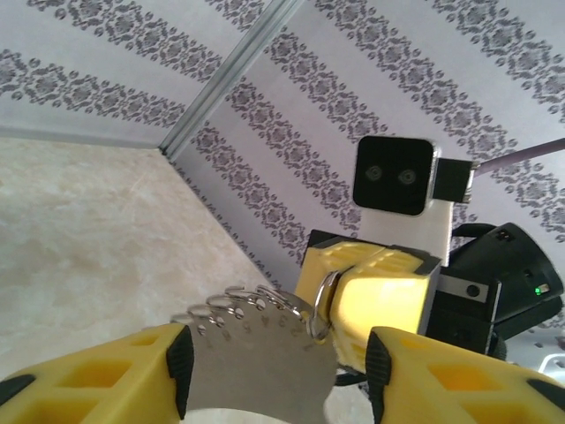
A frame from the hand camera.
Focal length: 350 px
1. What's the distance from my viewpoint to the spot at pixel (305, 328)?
0.117 m.
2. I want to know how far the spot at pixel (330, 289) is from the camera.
0.117 m.
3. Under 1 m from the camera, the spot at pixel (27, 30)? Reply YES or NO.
YES.
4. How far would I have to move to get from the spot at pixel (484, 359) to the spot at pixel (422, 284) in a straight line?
0.055 m.
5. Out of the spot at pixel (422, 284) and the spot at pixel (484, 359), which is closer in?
The spot at pixel (484, 359).
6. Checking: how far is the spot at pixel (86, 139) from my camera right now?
0.635 m.
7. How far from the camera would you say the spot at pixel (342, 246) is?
0.164 m.
